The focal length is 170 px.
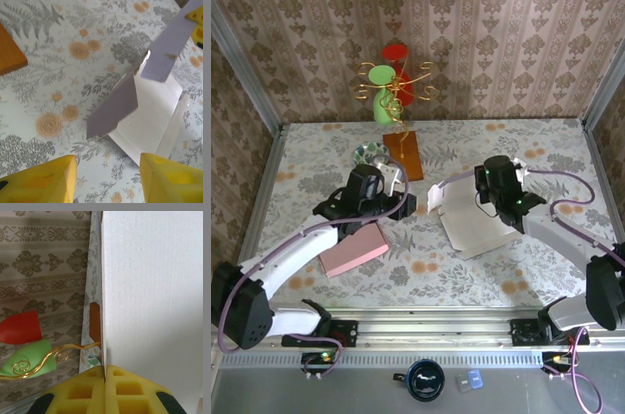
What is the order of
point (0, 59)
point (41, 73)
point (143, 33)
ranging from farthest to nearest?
point (143, 33) → point (41, 73) → point (0, 59)

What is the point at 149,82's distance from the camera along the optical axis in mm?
393

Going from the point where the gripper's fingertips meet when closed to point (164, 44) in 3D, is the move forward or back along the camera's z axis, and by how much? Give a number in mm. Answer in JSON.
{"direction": "forward", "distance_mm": 56}

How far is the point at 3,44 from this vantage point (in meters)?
0.278

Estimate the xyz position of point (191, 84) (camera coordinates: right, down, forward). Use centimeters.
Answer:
(24.9, -4.7, 45.0)

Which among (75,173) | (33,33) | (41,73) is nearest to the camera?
(75,173)

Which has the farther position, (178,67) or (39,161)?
(178,67)

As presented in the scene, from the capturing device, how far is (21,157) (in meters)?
0.241

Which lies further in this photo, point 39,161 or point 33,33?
point 33,33

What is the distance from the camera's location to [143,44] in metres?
0.443

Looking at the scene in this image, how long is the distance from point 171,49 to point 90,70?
21.9cm

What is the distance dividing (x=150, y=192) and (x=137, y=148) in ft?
0.824

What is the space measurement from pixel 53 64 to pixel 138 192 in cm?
28.0

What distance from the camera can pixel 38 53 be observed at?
316 millimetres

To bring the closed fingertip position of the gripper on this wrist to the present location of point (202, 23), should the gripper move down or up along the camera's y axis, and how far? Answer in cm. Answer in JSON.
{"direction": "up", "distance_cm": 12.2}

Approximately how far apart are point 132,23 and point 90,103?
0.285 metres

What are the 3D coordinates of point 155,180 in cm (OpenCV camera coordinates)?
(2.2, 3.2, 6.6)

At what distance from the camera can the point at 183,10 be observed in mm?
199

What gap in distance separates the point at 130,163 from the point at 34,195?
26.3 centimetres

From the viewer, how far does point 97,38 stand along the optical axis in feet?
1.272

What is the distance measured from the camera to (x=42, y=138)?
26.1 centimetres

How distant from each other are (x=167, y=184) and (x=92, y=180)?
0.229 metres

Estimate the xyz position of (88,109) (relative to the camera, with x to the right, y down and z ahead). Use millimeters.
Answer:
(-25, 14, 309)

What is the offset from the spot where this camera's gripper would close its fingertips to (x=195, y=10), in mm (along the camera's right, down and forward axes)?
(102, -137, 87)

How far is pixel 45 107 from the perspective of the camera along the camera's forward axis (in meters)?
0.282

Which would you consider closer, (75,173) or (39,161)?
(75,173)

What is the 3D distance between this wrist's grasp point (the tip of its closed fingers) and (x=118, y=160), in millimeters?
212
